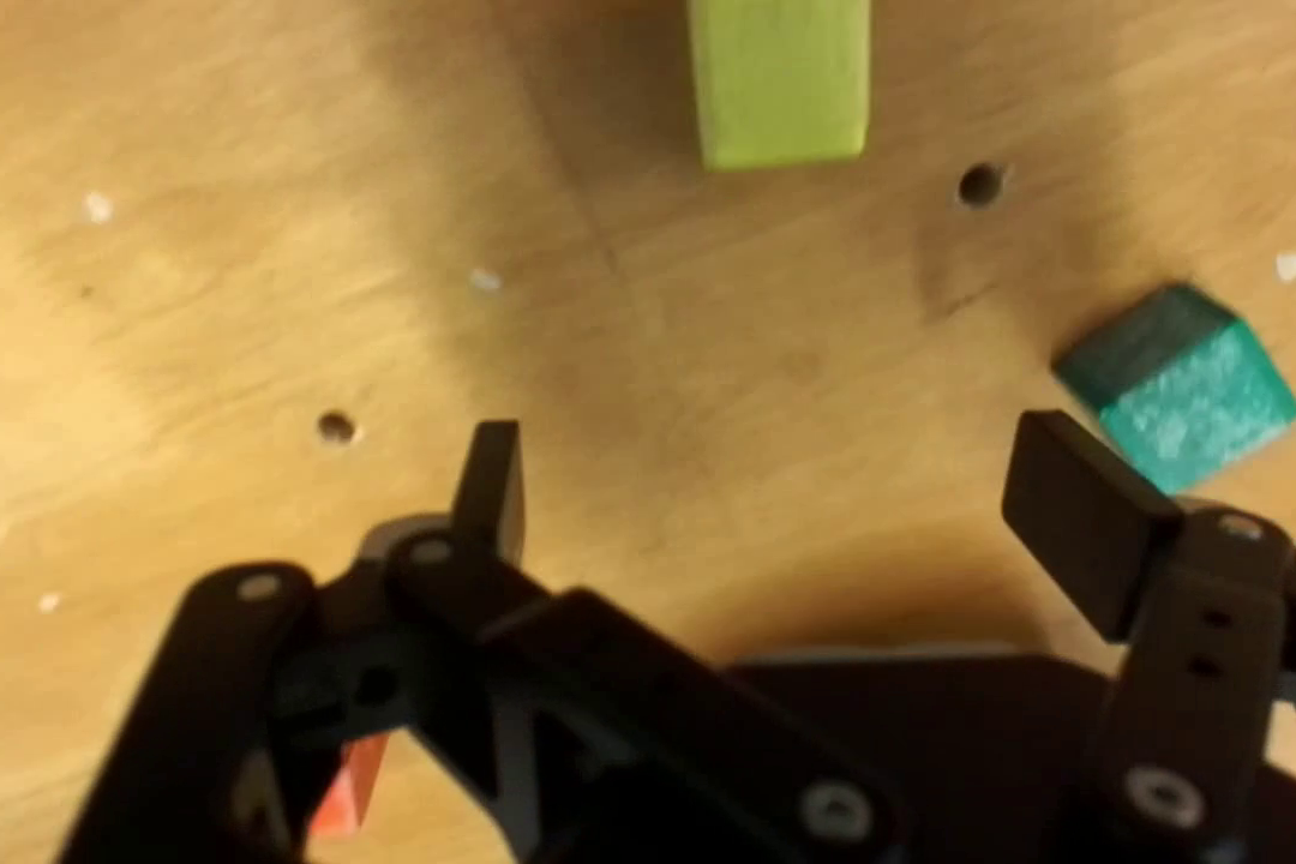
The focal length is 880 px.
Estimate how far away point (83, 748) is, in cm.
25.1
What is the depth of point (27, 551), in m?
0.223
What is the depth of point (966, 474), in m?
0.210
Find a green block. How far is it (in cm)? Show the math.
Pixel: (1192, 385)
Edges: (1125, 308), (1227, 466)
Span in the image = sqrt((1227 - 1125)**2 + (466 - 308)**2) = 188 px
Physical span ~ 3.8 cm
Depth = focal length * physical span / span in the image = 880 * 3.8 / 188 = 17.8 cm
